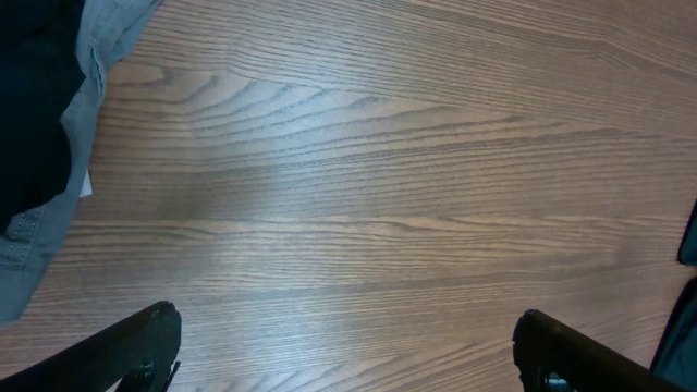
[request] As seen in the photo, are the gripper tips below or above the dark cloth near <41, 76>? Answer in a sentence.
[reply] In the photo, the gripper tips are below the dark cloth near <41, 76>.
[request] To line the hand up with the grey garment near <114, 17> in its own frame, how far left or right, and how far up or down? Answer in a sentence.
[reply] Aligning the claw with the grey garment near <114, 17> in the gripper frame takes 143 millimeters left and 76 millimeters up.
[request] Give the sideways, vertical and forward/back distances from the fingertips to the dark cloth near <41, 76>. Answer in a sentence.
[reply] You'd move 153 millimeters left, 49 millimeters up and 112 millimeters forward.
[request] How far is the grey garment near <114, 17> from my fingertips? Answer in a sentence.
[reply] That's about 234 millimeters.
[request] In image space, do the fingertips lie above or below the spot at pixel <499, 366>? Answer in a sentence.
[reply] The fingertips appear above the spot at pixel <499, 366> in the photo.
